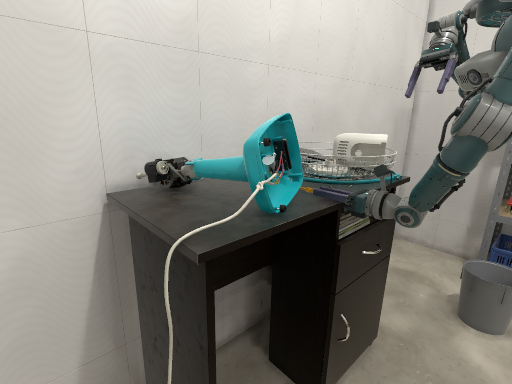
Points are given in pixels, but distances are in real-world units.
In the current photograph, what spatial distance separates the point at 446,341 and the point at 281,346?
30.82 inches

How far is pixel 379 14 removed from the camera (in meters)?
1.517

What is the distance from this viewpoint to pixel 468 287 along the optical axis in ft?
4.390

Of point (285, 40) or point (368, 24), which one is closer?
point (285, 40)

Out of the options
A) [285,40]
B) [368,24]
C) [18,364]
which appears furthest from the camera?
[368,24]

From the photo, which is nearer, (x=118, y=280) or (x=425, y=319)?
(x=118, y=280)

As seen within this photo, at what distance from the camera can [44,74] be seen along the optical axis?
2.065 feet

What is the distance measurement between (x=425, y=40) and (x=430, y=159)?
2.714ft

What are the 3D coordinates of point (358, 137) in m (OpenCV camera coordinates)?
(0.343, -0.182, 0.946)

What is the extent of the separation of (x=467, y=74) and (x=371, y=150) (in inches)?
15.61

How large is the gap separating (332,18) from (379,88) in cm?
60.4

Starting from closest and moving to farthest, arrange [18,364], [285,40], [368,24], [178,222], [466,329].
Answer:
1. [178,222]
2. [18,364]
3. [285,40]
4. [466,329]
5. [368,24]

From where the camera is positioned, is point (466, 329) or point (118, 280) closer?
point (118, 280)

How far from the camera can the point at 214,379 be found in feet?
1.884

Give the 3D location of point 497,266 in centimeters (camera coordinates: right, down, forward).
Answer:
(120.0, 37.0, 140.6)

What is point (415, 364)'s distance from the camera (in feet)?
3.750

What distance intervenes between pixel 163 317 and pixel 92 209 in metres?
0.340

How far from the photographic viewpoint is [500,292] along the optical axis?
1238mm

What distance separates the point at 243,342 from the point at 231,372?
155 millimetres

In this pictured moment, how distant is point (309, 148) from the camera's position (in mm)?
1247

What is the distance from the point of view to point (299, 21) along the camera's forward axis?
3.696ft

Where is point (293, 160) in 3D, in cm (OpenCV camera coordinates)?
(10.4, -8.8, 78.7)

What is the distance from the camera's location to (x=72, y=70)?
662 mm
